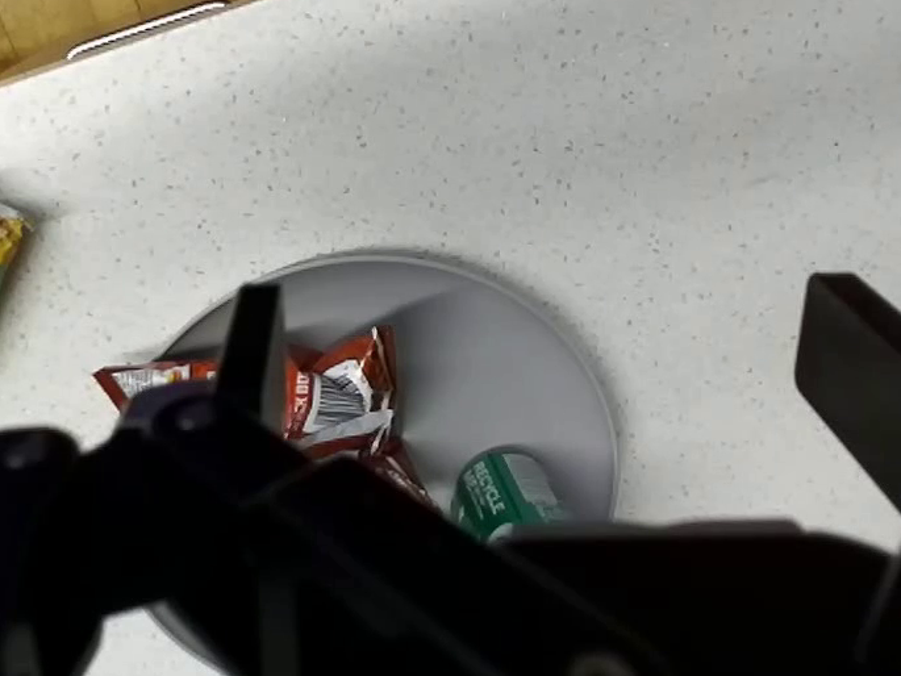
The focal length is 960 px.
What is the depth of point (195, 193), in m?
0.456
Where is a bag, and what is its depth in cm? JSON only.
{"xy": [334, 389], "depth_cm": 45.8}
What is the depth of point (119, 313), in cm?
47.1
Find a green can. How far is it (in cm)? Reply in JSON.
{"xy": [501, 488], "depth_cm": 47.7}
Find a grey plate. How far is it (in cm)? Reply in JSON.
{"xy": [487, 338], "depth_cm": 48.6}
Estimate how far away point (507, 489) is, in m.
0.473
